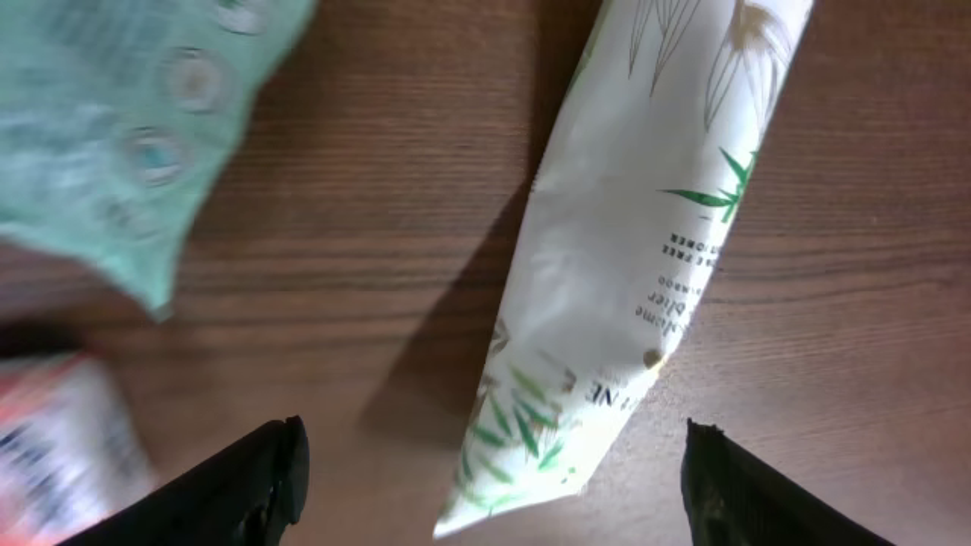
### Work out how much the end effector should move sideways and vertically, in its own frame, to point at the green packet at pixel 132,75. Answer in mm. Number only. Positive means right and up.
-73, +66

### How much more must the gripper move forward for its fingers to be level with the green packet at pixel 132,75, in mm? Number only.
37

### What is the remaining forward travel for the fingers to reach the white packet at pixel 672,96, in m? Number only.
0.061

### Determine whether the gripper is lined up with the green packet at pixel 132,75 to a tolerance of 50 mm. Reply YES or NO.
NO.

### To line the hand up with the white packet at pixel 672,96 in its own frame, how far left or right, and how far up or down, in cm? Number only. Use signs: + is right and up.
+4.9, +6.0

